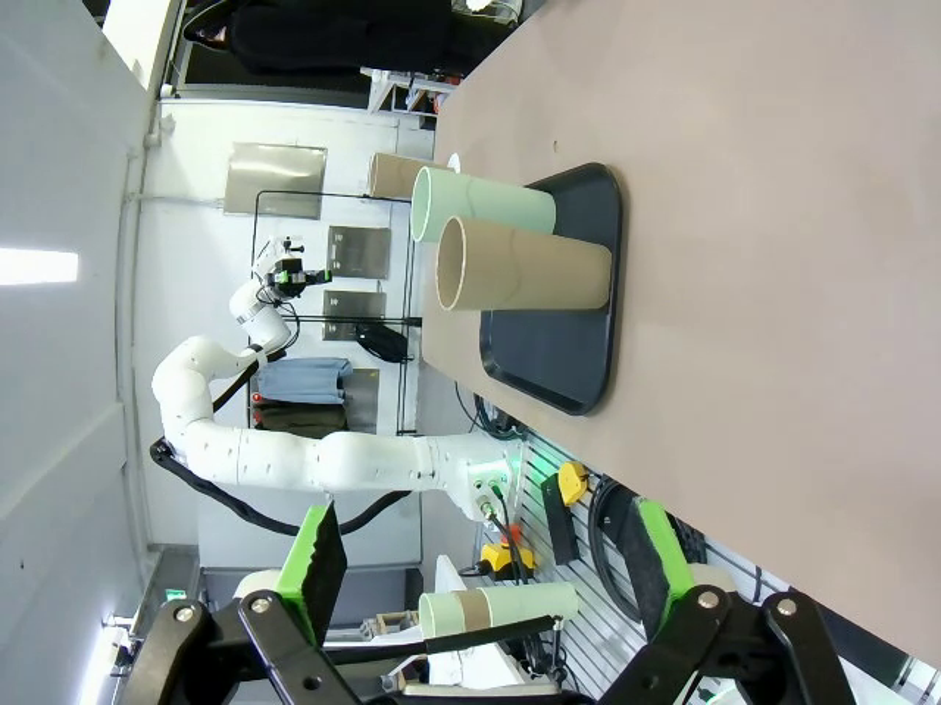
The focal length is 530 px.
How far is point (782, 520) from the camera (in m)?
0.303
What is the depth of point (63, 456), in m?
2.493
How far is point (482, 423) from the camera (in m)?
1.089
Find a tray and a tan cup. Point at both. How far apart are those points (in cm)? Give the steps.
Tray: pixel (550, 356), depth ~ 61.9 cm
Tan cup: pixel (494, 265), depth ~ 44.0 cm
Offset across the image ~ 10.3 cm
Depth offset = 61.9 - 44.0 = 17.9 cm
Distance = sqrt(offset across the image**2 + depth offset**2) = sqrt(10.3**2 + 17.9**2) = 20.7 cm
